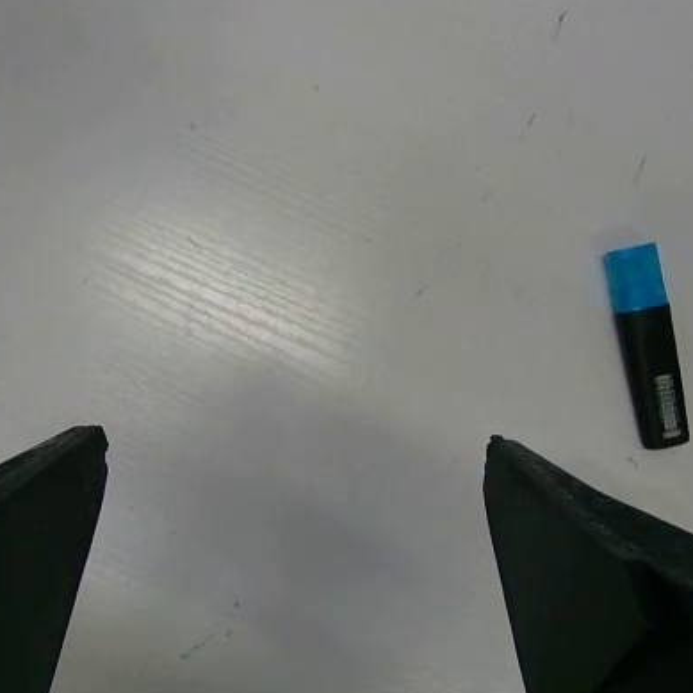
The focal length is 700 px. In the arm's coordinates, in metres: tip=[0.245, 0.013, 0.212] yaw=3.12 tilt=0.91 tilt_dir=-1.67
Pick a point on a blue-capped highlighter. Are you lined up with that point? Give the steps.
Blue-capped highlighter: pixel (649, 342)
Going straight down, the gripper lands at: (266, 413)
Gap right in the picture ≈ 0.192 m
Gap up in the picture ≈ 0.037 m
Picture right, in the arm's axes = (cos(yaw), sin(yaw)) = (cos(3.12), sin(3.12)) = (-1.000, 0.022)
Picture up, in the arm's axes = (-sin(yaw), cos(yaw)) = (-0.022, -1.000)
Move = gap right × picture right + gap up × picture up = 0.192 × (-1.000, 0.022) + 0.037 × (-0.022, -1.000) = (-0.193, -0.033) m
New position = tip + move = (0.245, 0.013) + (-0.193, -0.033) = (0.052, -0.020) m
Length of the move = √((-0.193)² + (-0.033)²) = 0.196 m
Lined up (within 0.02 m)? 0.196 ≥ 0.02, so no
